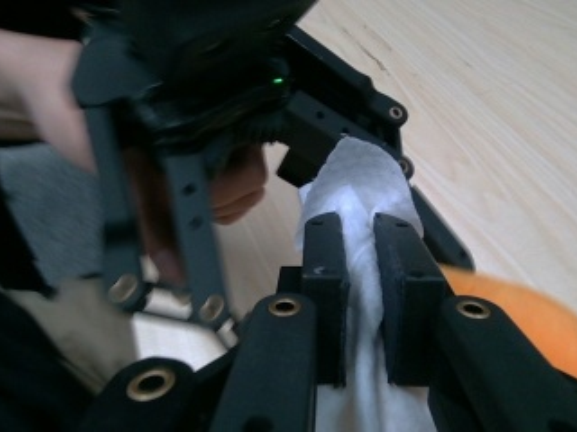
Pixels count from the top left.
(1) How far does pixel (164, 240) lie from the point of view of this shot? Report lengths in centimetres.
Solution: 13.9 centimetres
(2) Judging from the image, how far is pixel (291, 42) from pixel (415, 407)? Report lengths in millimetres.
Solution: 124 millimetres
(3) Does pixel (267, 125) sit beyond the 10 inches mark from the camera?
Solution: nope
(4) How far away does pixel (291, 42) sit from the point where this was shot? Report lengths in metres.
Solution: 0.142 metres
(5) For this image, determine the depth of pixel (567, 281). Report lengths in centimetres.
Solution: 22.8 centimetres
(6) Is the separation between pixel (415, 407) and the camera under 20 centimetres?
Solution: yep
